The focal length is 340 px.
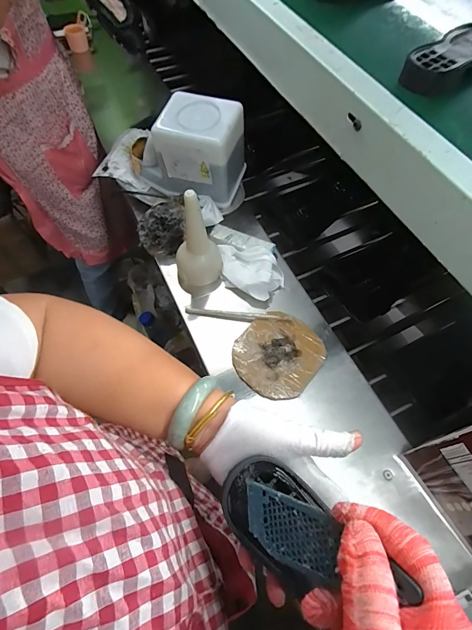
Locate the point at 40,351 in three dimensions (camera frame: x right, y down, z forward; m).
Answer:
(-0.161, 0.030, 0.284)

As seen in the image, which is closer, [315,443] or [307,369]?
[315,443]

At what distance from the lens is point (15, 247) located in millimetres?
1204

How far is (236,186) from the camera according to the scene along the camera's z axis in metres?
0.790

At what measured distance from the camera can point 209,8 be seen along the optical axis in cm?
73.2

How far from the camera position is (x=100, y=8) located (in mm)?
733

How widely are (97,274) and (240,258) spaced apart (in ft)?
2.179

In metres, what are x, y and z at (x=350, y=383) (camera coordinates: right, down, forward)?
(0.202, 0.119, 0.605)

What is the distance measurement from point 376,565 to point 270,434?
117mm

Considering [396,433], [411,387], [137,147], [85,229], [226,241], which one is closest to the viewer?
[396,433]

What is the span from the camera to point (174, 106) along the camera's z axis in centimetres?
68.2

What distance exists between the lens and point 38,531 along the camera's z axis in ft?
0.555

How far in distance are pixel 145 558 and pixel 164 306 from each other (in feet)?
2.995

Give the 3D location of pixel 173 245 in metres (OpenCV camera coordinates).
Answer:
(-0.128, -0.142, 0.709)

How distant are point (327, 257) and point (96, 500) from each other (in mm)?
876

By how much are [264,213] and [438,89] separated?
1.441 ft

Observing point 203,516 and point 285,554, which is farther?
point 203,516

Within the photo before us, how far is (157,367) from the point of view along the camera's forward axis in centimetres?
30.6

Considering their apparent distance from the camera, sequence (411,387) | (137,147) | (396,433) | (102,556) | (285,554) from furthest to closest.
(137,147), (411,387), (396,433), (285,554), (102,556)

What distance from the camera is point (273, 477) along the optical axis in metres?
0.265

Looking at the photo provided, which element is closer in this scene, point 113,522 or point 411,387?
point 113,522

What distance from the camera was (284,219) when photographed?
0.810 m

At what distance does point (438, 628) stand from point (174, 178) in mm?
768
